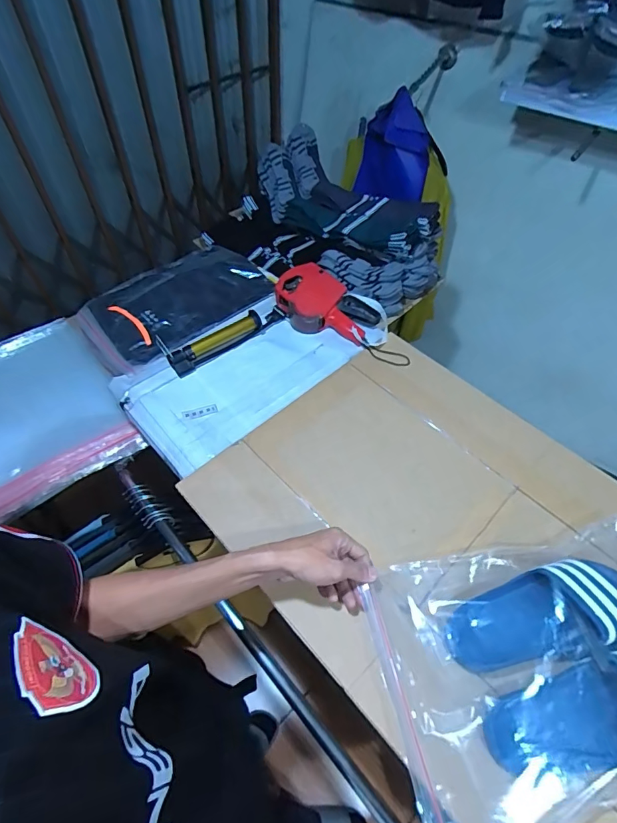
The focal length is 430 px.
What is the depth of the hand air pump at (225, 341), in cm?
83.2
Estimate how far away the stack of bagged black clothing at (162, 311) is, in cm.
94.0
